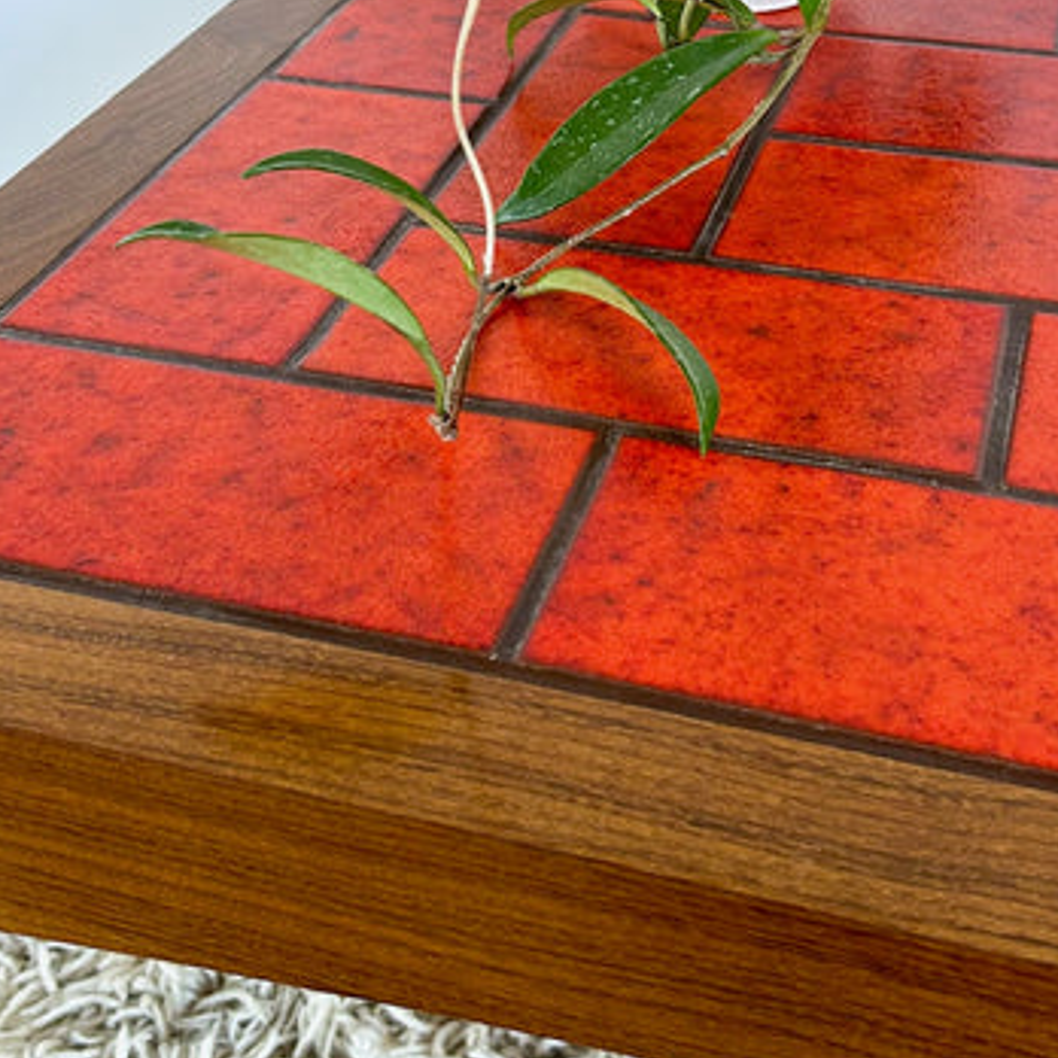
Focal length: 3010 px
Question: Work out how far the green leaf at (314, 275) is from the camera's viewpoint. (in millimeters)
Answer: 858 mm.

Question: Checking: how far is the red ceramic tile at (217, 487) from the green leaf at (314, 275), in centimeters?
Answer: 6.6 cm.

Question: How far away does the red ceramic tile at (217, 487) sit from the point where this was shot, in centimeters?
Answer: 85.4 cm.

